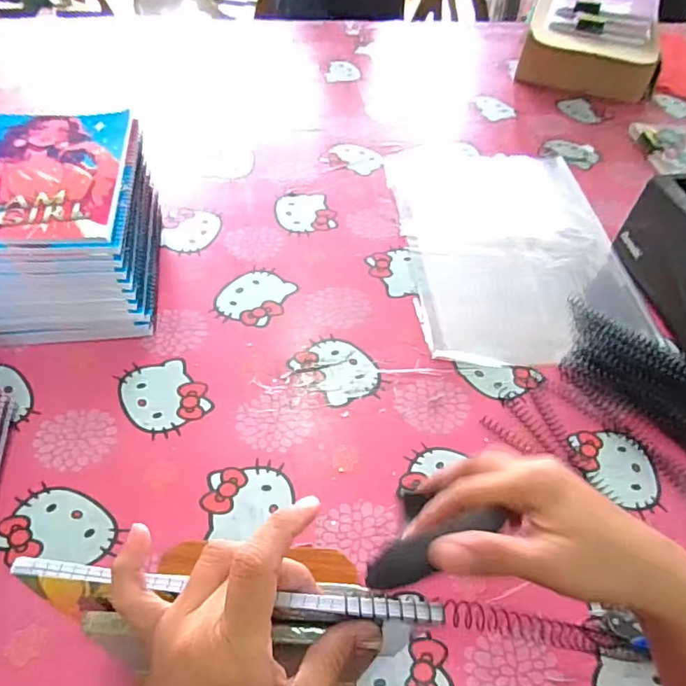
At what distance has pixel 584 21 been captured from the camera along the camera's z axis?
0.951 m

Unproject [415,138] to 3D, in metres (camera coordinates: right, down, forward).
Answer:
(0.104, -0.288, 0.836)

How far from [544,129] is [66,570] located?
906 mm

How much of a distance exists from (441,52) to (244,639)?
1093 millimetres

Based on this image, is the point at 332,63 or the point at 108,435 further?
the point at 332,63

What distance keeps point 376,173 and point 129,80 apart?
0.478 m

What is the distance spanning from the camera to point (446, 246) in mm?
666

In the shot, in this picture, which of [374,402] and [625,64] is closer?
[374,402]

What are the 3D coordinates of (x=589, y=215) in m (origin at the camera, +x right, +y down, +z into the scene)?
(0.312, -0.153, 0.713)

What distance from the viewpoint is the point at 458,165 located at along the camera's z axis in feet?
2.616

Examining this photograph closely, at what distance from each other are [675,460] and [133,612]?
18.20 inches

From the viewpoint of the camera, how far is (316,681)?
205 mm

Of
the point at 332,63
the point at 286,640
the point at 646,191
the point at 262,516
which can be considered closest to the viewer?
the point at 286,640

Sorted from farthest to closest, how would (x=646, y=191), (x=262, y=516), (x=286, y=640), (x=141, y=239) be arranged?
(x=646, y=191)
(x=141, y=239)
(x=262, y=516)
(x=286, y=640)

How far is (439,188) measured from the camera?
2.457 feet

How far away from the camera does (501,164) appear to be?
2.638 feet

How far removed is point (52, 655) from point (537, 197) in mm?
737

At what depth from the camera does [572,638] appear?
354 mm

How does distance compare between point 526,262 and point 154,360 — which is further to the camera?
point 526,262

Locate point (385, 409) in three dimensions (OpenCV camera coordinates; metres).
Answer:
(0.039, 0.065, 0.488)

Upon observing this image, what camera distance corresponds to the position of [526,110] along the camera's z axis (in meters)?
0.921

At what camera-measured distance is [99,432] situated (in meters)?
0.448

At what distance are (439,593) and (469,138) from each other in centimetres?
69.0
